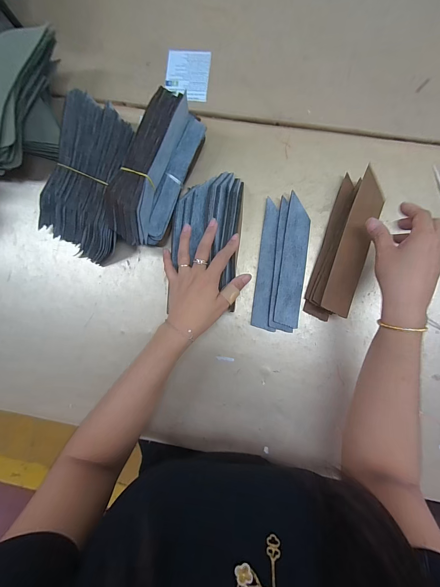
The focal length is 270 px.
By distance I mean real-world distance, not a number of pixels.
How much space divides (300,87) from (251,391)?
48.3 centimetres

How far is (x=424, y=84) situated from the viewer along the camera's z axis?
41.1cm

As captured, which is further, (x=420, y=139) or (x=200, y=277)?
(x=420, y=139)

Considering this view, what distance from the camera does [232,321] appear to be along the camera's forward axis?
1.385 feet

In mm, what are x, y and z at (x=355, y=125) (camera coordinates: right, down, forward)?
(210, -260, 417)

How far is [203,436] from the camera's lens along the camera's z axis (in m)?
0.415

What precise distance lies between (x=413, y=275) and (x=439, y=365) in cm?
21.3

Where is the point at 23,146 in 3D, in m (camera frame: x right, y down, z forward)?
(-0.302, -0.226, 0.413)

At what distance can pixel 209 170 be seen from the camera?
0.435m

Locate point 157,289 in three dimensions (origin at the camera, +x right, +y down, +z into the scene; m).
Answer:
(-0.100, -0.006, 0.434)

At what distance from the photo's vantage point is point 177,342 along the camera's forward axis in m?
0.340

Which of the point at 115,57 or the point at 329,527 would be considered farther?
the point at 115,57

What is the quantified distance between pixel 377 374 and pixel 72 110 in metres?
0.545

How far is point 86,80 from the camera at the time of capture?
0.448 meters

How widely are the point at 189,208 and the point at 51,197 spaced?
0.660 feet

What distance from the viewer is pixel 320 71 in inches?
16.59

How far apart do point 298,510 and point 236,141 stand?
474mm

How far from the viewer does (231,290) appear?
0.369m

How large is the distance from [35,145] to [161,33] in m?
0.280

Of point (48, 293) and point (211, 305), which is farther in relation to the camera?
point (48, 293)

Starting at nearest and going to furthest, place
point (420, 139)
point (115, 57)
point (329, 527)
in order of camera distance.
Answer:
point (329, 527) → point (420, 139) → point (115, 57)

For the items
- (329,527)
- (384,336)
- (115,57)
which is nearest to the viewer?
(329,527)

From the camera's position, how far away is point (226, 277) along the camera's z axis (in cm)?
38.9
